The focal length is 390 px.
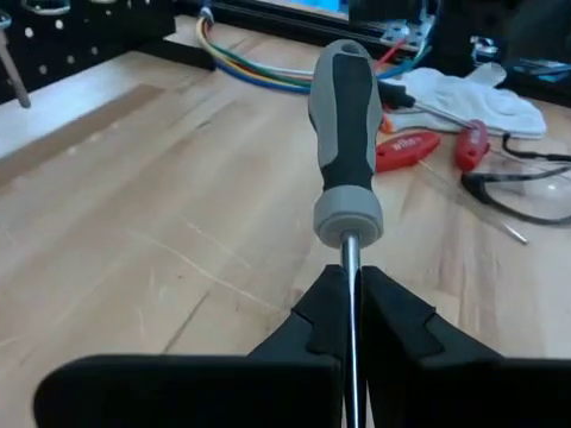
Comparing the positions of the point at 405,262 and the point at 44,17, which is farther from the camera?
the point at 44,17

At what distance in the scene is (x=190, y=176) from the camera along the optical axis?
0.272 m

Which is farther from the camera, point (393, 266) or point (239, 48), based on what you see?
point (239, 48)

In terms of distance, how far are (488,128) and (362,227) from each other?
309 millimetres

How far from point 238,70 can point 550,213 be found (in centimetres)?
31.5

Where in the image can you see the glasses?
(554, 192)

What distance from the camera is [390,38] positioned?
1.571ft

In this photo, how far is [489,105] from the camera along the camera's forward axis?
0.370m

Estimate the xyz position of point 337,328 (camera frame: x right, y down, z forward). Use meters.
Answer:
(0.009, 0.020, 0.068)

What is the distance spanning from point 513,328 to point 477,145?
0.557 feet

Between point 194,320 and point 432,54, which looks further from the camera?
point 432,54

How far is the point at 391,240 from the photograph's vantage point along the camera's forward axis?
238mm

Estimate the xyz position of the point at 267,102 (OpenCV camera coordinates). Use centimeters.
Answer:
(-1.7, -10.5, 36.7)

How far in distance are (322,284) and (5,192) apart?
0.790 feet

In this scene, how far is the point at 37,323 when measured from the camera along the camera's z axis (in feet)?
0.598

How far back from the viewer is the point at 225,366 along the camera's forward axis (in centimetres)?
3.6

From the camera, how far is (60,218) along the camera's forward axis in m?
0.233

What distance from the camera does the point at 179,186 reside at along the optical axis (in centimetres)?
26.3
